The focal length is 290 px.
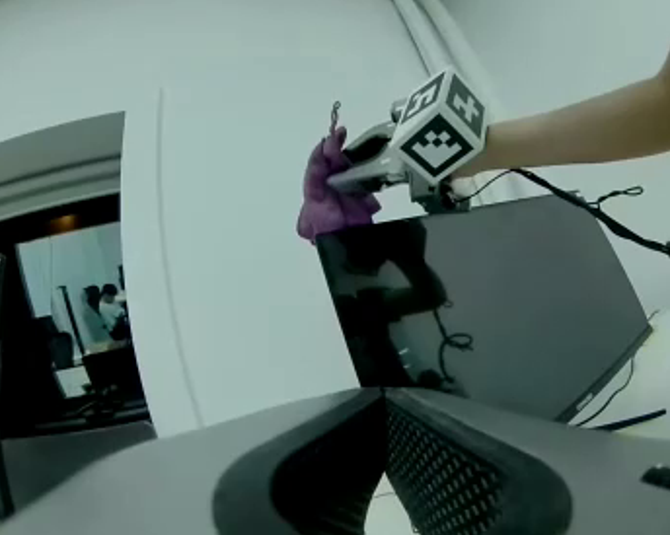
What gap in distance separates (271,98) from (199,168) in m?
0.321

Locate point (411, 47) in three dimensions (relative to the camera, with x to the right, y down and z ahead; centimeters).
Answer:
(31.0, -98.3, 107.3)

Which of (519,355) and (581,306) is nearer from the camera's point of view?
(519,355)

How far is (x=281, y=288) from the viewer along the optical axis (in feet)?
2.375

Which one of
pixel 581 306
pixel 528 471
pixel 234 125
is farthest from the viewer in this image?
pixel 234 125

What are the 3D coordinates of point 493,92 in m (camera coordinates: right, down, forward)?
(0.669, -0.768, 1.025)

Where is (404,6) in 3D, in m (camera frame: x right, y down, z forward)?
(0.281, -1.246, 1.071)

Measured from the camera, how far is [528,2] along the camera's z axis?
77.1cm

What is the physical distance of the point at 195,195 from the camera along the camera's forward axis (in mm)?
724

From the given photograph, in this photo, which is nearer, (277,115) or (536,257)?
(536,257)

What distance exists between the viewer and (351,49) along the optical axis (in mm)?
975

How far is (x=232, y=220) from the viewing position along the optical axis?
0.734 metres

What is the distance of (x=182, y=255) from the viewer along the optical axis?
68.7 cm

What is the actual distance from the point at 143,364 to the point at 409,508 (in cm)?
68.7

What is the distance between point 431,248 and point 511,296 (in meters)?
0.146

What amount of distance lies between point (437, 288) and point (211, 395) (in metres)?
0.551

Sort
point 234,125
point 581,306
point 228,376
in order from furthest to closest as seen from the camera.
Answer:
point 234,125 → point 228,376 → point 581,306

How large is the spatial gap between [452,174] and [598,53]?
3.491 ft

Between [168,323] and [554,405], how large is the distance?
745 millimetres

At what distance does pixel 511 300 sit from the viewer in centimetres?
38.6

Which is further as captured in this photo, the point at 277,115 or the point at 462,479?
the point at 277,115

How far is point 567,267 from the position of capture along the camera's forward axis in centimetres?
42.8

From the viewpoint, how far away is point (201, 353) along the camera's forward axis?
649 mm
